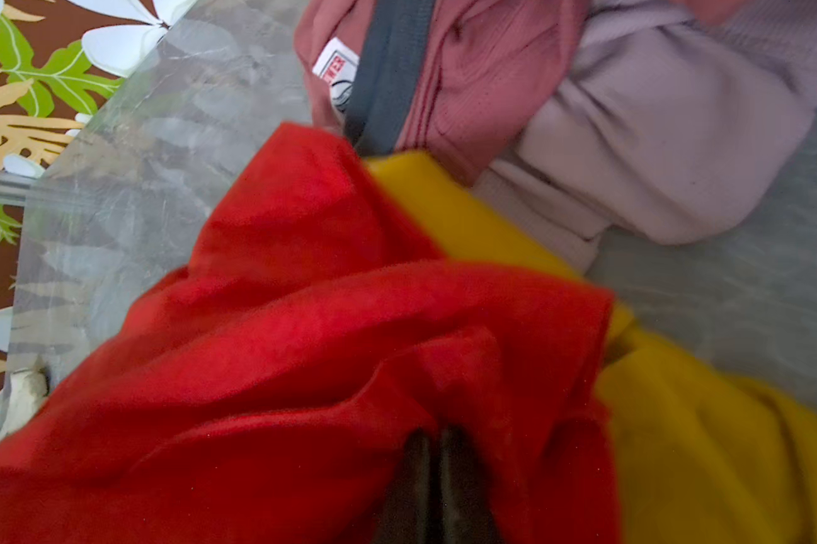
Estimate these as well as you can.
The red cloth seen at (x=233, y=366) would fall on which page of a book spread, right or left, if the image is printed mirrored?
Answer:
Right.
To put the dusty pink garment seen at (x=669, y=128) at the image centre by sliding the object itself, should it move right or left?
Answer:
Left.
